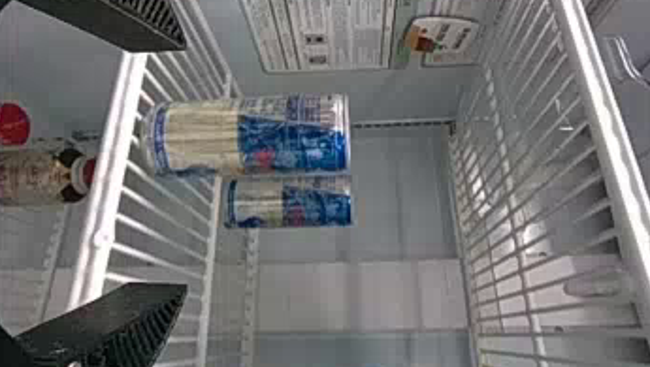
Query: Let me know the depth of the point at (234,170).
Result: 0.272 metres
Query: Quick one: depth of the point at (302,271)?
Result: 0.539 metres
Query: Which is the far one, the point at (568,10) or the point at (447,23)?
Result: The point at (447,23)
Query: If I drew a straight line from the point at (48,136) to the point at (568,10), how long would it be?
Result: 0.681 metres
Query: What distance is there between the point at (600,128) and the point at (234,170)?
Result: 0.218 metres
Query: Need depth of the point at (600,128) from the camera.
Result: 0.218 metres
